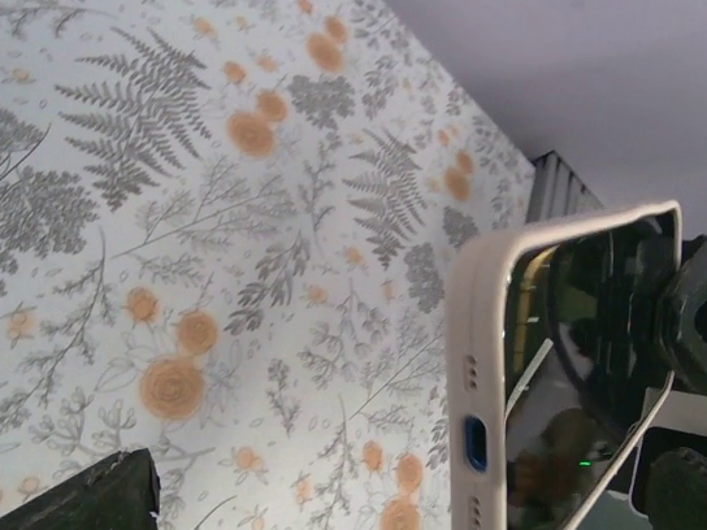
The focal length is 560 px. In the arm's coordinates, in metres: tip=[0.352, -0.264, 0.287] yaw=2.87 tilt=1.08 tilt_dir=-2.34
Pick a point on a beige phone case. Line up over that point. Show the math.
Beige phone case: pixel (490, 255)
Spot straight below the gripper: (51, 528)
Offset right in the image ≈ 0.005 m
Offset up in the image ≈ 0.038 m
Image right, in the arm's axes = (cos(yaw), sin(yaw)) = (cos(2.87), sin(2.87)) = (-0.963, 0.268)
Image up, in the arm's axes = (-sin(yaw), cos(yaw)) = (-0.268, -0.963)
Move = offset right * image right + offset up * image up = 0.005 * (-0.963, 0.268) + 0.038 * (-0.268, -0.963) = (-0.015, -0.035) m
New position = tip + move = (0.352, -0.264) + (-0.015, -0.035) = (0.337, -0.299) m
Distance to move = sqrt((-0.015)^2 + (-0.035)^2) = 0.038 m
Lined up to begin with (within 0.02 m)? 0.038 >= 0.02, so no
